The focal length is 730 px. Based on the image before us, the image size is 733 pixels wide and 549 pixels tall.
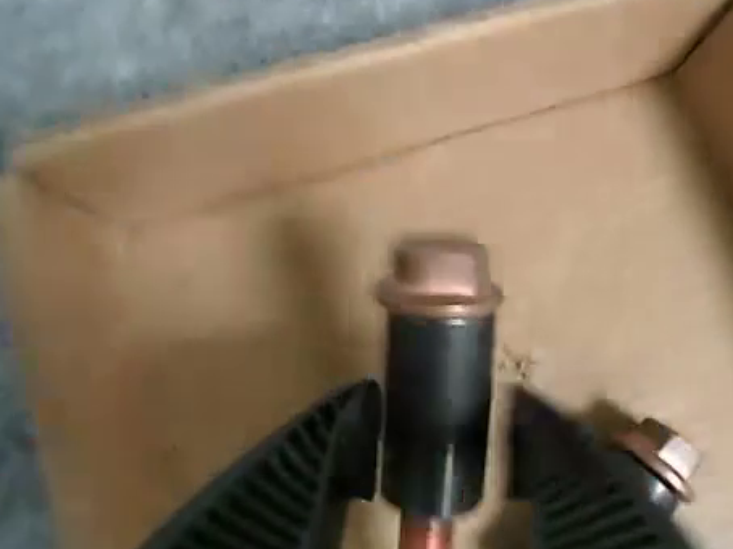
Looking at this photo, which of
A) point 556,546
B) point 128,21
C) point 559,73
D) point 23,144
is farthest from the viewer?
point 128,21

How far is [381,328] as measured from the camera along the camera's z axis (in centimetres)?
16.7

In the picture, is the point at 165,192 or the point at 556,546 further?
the point at 165,192

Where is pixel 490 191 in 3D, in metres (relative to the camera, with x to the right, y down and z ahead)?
(0.030, -0.020, 0.174)

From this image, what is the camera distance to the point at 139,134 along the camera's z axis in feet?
0.460

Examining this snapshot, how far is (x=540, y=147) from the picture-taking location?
176 millimetres

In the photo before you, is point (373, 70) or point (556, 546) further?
point (373, 70)

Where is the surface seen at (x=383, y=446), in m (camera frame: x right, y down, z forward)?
(0.003, 0.029, 0.125)

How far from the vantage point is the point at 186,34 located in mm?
188

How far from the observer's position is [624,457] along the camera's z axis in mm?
146

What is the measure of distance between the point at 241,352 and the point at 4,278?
5.1cm

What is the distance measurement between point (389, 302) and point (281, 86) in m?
0.051

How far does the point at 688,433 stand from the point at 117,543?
12.0 cm

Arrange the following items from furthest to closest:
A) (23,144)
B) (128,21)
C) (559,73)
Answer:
1. (128,21)
2. (559,73)
3. (23,144)

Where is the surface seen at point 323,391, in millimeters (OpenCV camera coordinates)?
(-9, 26, 165)

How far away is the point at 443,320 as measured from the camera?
0.114 meters

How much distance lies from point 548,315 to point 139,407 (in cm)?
9.2

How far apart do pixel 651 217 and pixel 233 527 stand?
0.410 feet

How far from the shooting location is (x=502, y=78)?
15.7 cm

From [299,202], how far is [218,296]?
28mm

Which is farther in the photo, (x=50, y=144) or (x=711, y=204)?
(x=711, y=204)

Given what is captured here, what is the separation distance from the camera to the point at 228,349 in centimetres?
16.8

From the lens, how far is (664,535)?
0.087 metres
